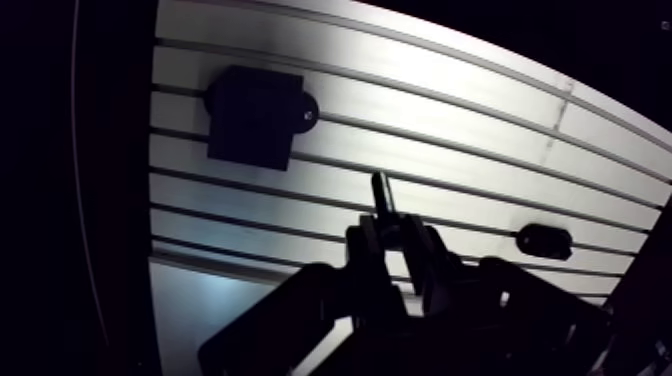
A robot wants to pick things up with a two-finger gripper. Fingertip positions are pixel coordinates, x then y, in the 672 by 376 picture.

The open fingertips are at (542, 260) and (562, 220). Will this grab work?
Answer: Yes

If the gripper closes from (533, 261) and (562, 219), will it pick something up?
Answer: Yes

